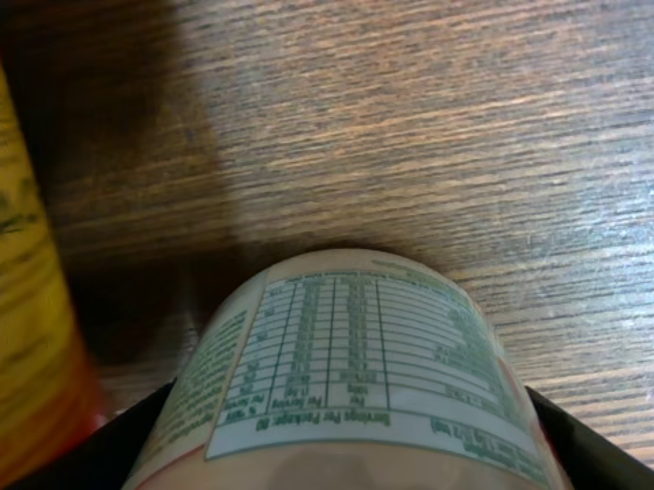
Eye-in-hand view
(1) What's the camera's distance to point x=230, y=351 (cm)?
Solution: 7.3 centimeters.
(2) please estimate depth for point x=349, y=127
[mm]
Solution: 80 millimeters.
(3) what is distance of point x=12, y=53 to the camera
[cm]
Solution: 7.7 centimeters.
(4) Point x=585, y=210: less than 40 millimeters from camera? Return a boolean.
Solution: False
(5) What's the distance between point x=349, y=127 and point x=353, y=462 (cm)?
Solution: 5.5 centimeters.
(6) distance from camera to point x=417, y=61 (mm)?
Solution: 74 millimeters.
